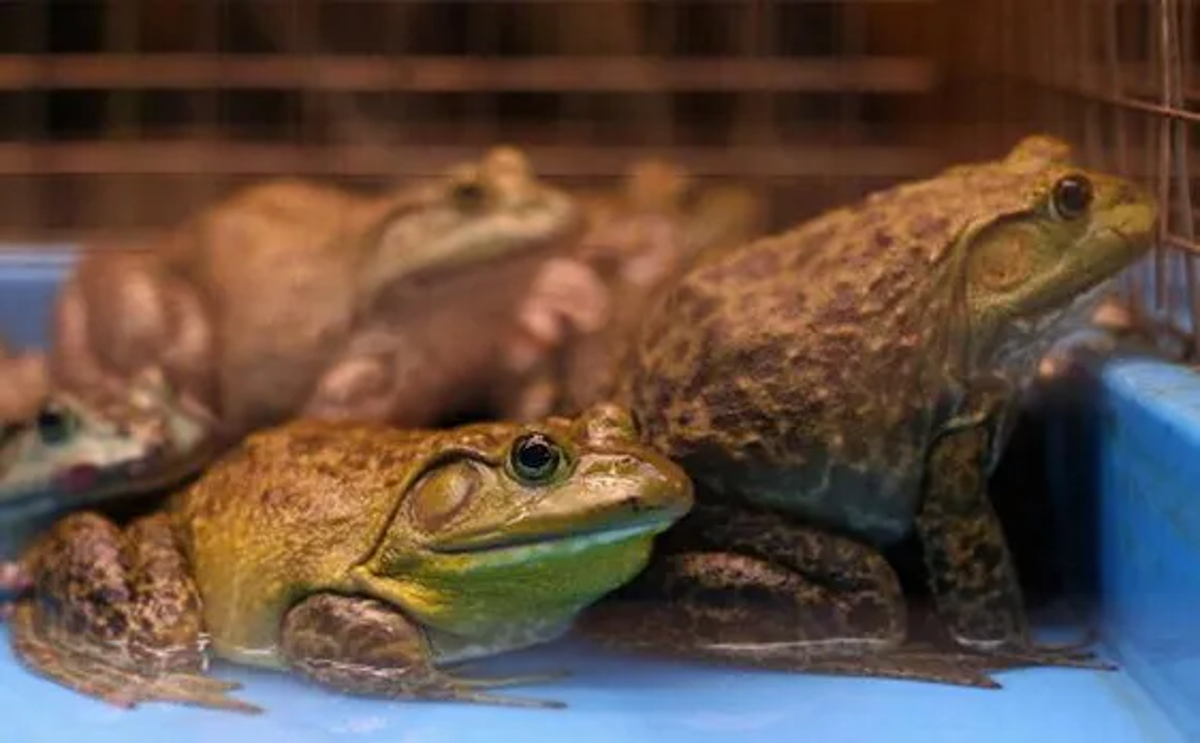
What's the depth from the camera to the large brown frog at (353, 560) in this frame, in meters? 0.548 m
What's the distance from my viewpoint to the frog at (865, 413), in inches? 22.1 in
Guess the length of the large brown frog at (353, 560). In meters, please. 0.141 m
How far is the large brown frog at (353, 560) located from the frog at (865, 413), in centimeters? 11.2 cm
